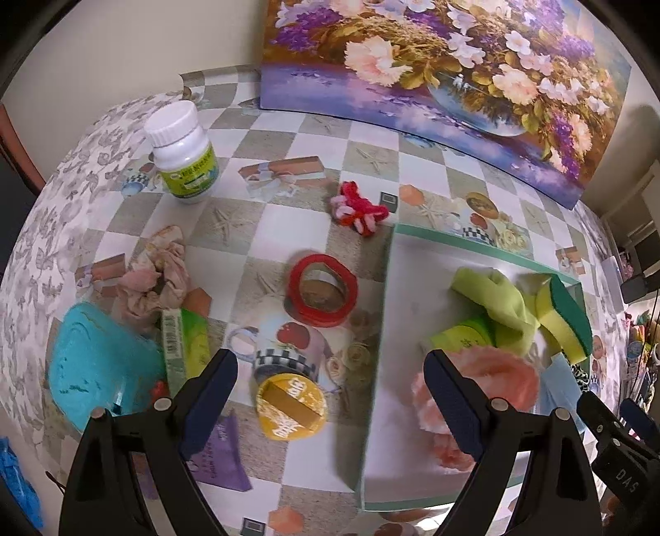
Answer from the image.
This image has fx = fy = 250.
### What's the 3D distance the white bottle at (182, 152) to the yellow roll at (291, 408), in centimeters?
about 22.4 cm

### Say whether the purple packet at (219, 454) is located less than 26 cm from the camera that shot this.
yes

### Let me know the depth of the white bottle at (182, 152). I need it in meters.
about 0.170 m

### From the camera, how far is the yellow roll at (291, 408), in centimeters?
about 16.0 cm

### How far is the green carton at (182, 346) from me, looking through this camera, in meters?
about 0.140 m

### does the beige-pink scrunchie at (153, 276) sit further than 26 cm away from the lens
no

